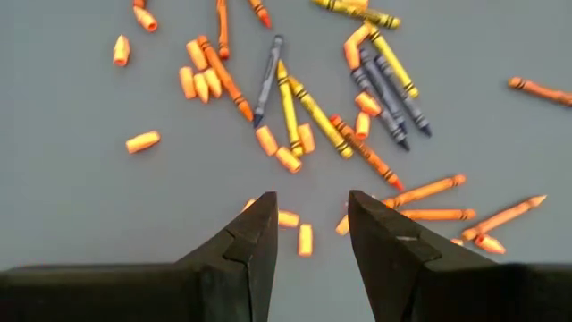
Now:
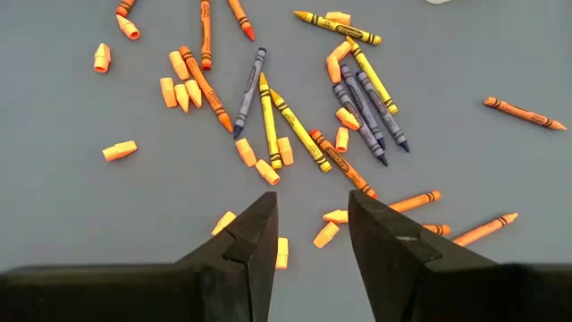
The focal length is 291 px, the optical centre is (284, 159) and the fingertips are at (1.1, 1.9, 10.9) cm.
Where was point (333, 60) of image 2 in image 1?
[351, 45]
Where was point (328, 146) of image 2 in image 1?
[349, 132]
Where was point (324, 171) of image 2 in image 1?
[345, 158]
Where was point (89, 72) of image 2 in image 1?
[108, 64]
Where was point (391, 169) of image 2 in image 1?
[413, 154]
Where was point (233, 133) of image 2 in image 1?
[253, 122]
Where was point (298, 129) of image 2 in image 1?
[317, 116]
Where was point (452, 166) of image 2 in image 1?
[476, 150]
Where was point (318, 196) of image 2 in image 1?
[339, 183]
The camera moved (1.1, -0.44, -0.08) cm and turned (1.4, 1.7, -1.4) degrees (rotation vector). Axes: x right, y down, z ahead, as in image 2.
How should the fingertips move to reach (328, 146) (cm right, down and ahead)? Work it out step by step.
Same point in image 1: (349, 132)
Lens distortion: small
Corrected for the turn = (349, 132) rotated by (-1.4, -1.7, 1.4) degrees = (340, 141)
Disparity in x = 340 - 328 = 12 px
Pixels from centre = 340 - 284 = 56 px
Depth = (focal length * move right - pixels from centre * move ahead) / disparity = (291 * 1.1 - 56 * (-0.08)) / 12 = (320.1 - (-4.48)) / 12 = 324.58 / 12 = 27.0 cm
Right of the camera = (x - centre x) * depth / focal length = (328 - 284) * 27.0 / 291 = 4.1 cm
Down from the camera = (y - centre y) * depth / focal length = (146 - 159) * 27.0 / 291 = -1.2 cm
Offset = (right, down, depth) - fingertips = (4.1, -1.2, 27.0) - (1.1, 1.9, 10.9) = (3.0, -3.1, 16.1) cm
If I closed now, would that point be between the fingertips? no
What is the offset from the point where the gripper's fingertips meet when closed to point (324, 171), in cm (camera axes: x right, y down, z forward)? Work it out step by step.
Same point in image 1: (345, 158)
Lens distortion: small
Corrected for the turn = (345, 158) rotated by (-1.4, -1.7, 1.4) degrees = (336, 166)
Disparity in x = 336 - 324 = 12 px
Pixels from centre = 336 - 284 = 52 px
Depth = (focal length * move right - pixels from centre * move ahead) / disparity = (291 * 1.1 - 52 * (-0.08)) / 12 = (320.1 - (-4.16)) / 12 = 324.26 / 12 = 27.0 cm
Right of the camera = (x - centre x) * depth / focal length = (324 - 284) * 27.0 / 291 = 3.7 cm
Down from the camera = (y - centre y) * depth / focal length = (171 - 159) * 27.0 / 291 = 1.1 cm
Offset = (right, down, depth) - fingertips = (3.7, 1.1, 27.0) - (1.1, 1.9, 10.9) = (2.6, -0.8, 16.1) cm
If I closed now, would that point be between the fingertips? no
